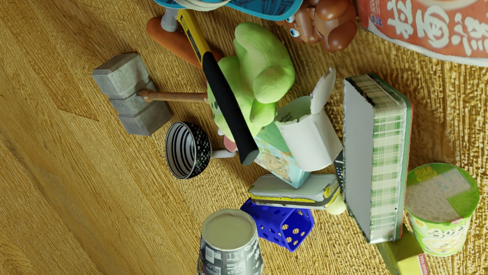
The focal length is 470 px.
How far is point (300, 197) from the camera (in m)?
0.842
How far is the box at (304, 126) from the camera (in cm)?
68.6
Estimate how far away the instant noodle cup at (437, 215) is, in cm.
64.2
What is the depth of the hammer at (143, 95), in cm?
91.8
